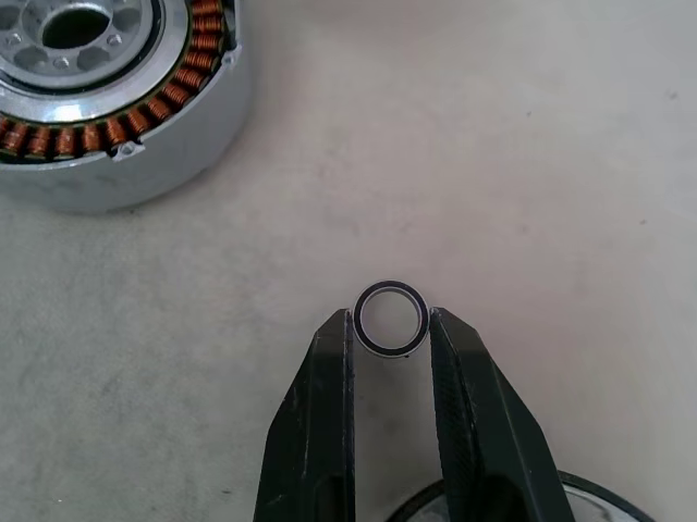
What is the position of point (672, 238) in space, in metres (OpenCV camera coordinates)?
(0.101, -0.007, 0.131)

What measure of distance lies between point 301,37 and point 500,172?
0.079 m

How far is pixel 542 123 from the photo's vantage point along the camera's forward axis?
0.458 ft

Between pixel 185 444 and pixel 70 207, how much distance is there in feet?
0.218

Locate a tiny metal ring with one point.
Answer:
(389, 320)

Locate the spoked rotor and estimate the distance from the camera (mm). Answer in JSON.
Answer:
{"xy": [522, 495], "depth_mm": 58}

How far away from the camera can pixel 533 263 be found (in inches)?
4.92

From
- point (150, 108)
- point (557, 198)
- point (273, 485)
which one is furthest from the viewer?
point (557, 198)

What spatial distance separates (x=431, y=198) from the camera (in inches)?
5.05

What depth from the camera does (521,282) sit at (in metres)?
0.123

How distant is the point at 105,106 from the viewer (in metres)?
0.105

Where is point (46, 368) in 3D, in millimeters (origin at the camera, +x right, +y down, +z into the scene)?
(-75, 27, 107)

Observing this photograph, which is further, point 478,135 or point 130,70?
point 478,135

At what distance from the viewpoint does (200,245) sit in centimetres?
11.9

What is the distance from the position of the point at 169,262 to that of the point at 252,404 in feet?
0.145

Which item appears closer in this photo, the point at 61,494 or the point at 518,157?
the point at 61,494

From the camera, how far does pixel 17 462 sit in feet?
0.332

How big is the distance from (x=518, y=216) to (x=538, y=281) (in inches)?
0.79

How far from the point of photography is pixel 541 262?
0.411 feet
